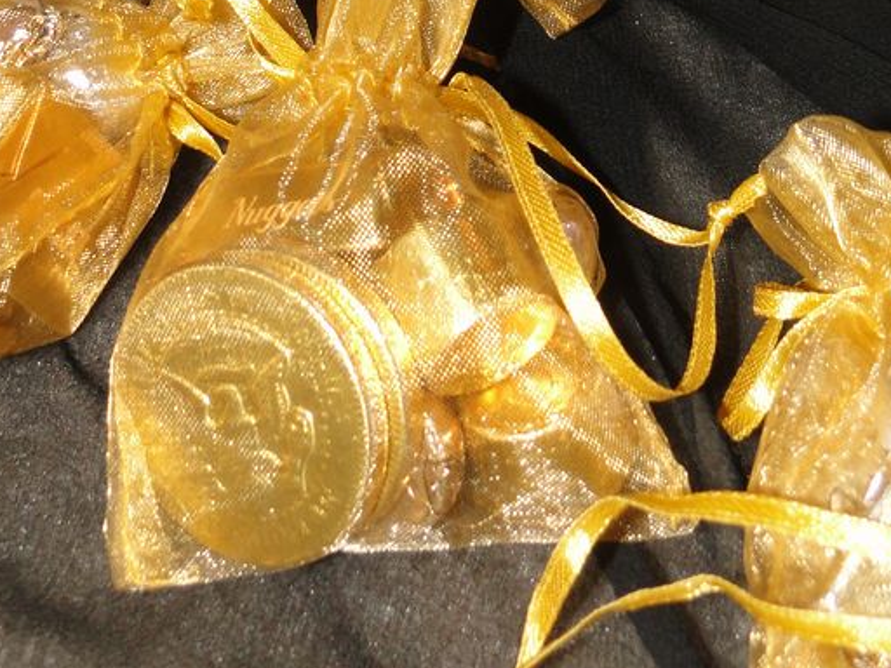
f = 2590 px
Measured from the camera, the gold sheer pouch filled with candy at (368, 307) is 13.3 in away.
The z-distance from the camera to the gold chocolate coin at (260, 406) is 13.3 in.
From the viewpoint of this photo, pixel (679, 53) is 16.1 in away.
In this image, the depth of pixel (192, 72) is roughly 15.3 in.
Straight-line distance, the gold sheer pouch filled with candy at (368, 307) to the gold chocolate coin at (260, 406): 0.8 in.
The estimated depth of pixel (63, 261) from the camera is 15.0 in.
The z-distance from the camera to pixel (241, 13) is 14.8 in.
